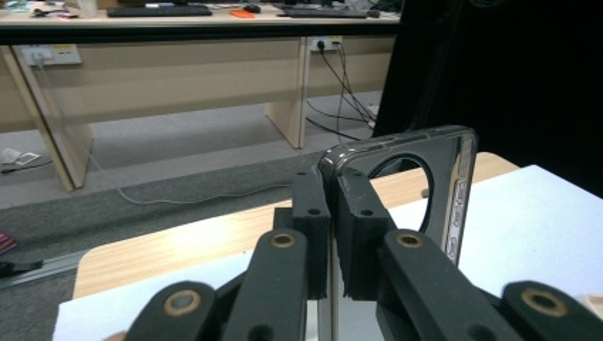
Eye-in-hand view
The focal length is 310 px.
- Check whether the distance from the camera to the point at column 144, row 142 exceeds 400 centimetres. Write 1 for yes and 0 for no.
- 0
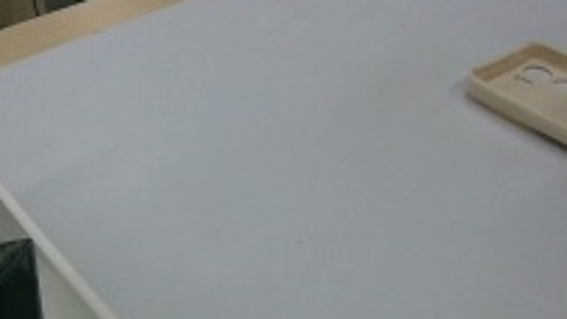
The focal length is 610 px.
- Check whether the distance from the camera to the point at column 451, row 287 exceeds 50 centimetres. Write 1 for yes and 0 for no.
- 0
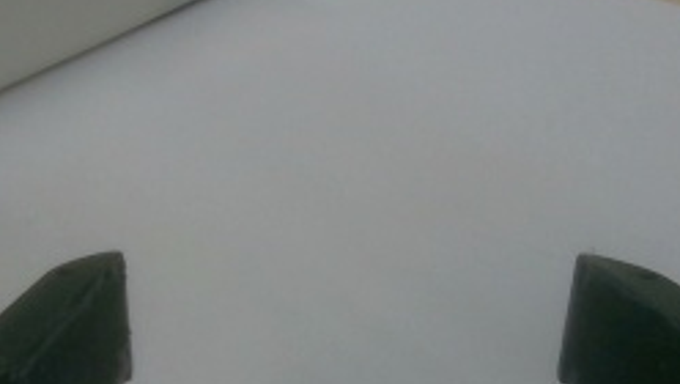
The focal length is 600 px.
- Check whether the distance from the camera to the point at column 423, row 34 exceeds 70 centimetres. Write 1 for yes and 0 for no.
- 0
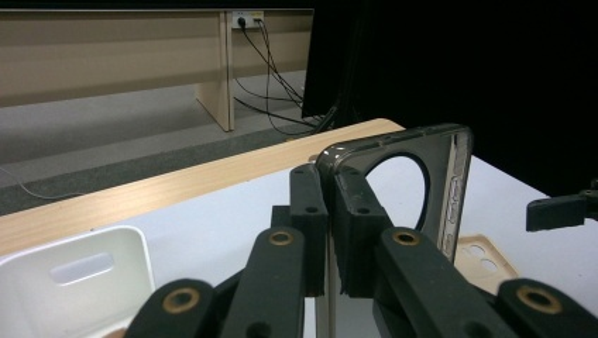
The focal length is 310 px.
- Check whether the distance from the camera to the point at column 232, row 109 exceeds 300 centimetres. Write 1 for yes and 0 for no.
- 0
